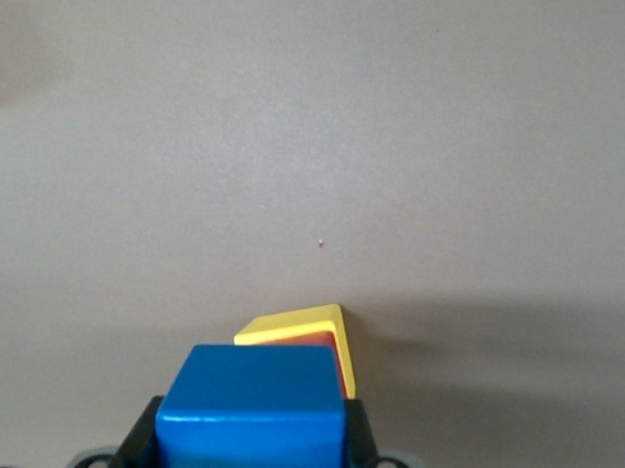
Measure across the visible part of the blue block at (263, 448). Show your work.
True size ~ 4.6 cm
Edges: (161, 448), (342, 448)
Apparent size = 342 - 161 = 181 px
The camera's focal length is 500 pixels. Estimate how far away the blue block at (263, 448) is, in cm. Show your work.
Depth = focal length * true size / apparent size = 500 * 4.6 / 181 = 12.7 cm
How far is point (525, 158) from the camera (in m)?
0.260
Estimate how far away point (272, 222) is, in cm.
28.4
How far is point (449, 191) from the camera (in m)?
0.267
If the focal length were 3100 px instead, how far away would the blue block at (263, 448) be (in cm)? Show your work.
Depth = focal length * true size / apparent size = 3100 * 4.6 / 181 = 78.8 cm
